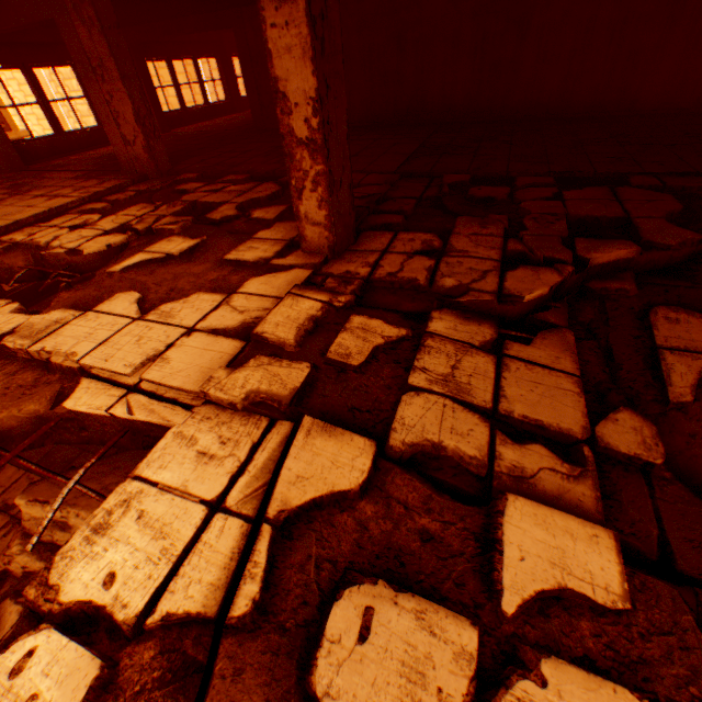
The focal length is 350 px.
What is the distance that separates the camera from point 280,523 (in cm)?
146

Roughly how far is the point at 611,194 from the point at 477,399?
3.77 metres

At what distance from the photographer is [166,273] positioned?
3.64 meters

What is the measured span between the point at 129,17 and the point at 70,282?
900cm

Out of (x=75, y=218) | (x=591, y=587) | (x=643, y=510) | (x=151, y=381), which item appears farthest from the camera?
(x=75, y=218)

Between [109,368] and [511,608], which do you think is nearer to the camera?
[511,608]

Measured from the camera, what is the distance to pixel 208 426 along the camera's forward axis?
78.4 inches

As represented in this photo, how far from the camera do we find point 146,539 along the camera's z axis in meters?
1.52

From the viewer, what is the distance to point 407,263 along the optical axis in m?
3.30

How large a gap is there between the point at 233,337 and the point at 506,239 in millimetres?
2944

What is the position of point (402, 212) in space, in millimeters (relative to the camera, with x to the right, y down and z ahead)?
(656, -1784, 4512)

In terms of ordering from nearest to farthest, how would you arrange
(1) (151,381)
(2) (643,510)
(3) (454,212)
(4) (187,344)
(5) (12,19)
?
(2) (643,510) < (1) (151,381) < (4) (187,344) < (3) (454,212) < (5) (12,19)

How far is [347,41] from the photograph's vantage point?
8625 millimetres

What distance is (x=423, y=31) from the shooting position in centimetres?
802

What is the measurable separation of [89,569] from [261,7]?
11.4ft

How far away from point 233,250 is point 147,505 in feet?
9.36

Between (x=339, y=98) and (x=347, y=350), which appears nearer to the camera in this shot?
(x=347, y=350)

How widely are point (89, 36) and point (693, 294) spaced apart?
9009mm

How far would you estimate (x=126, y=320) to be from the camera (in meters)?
2.87

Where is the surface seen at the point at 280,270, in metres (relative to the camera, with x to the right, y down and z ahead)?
(-0.70, -0.80, 3.47)

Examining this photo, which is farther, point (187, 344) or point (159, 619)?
point (187, 344)

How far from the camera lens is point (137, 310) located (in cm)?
299

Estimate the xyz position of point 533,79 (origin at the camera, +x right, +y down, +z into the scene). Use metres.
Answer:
(4.11, -6.11, 7.89)
